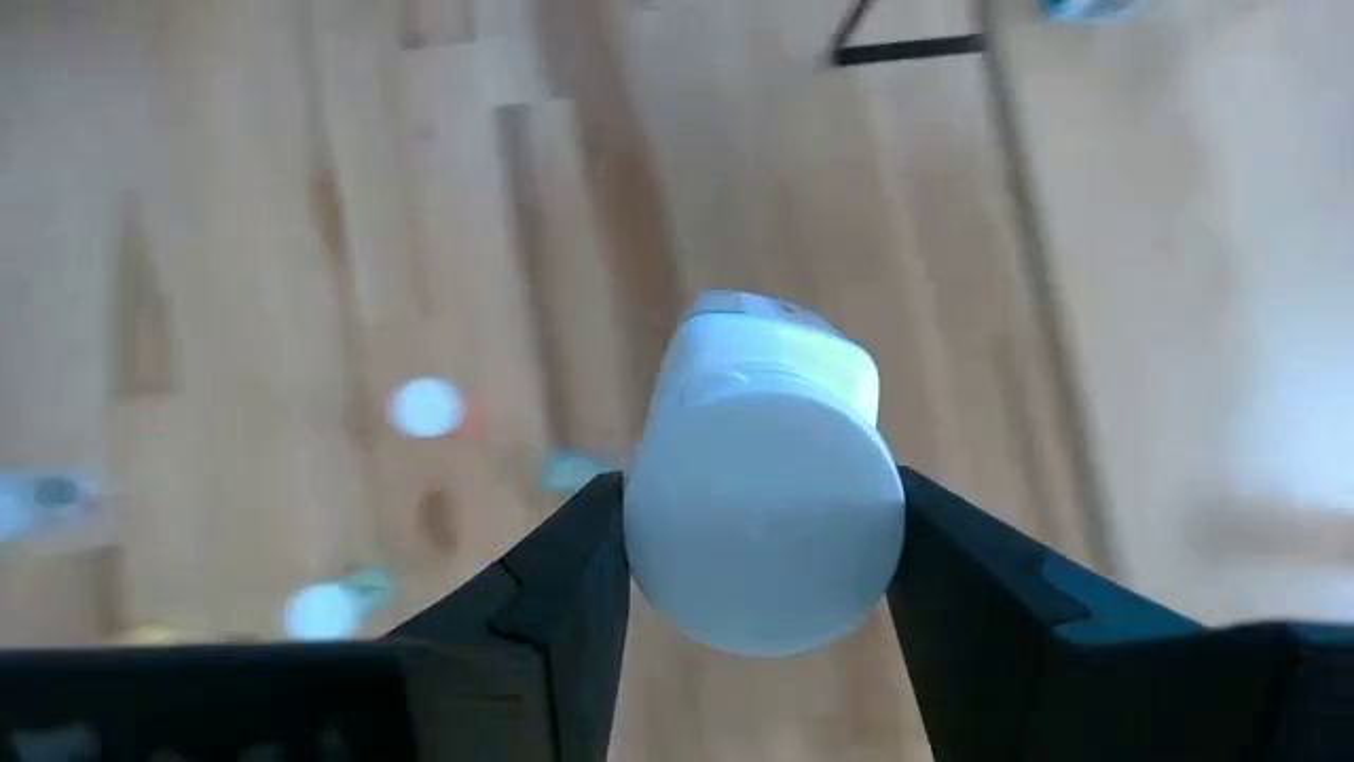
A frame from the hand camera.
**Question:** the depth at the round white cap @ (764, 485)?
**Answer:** 8.9 centimeters

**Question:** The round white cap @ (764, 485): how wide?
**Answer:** 3.7 centimeters

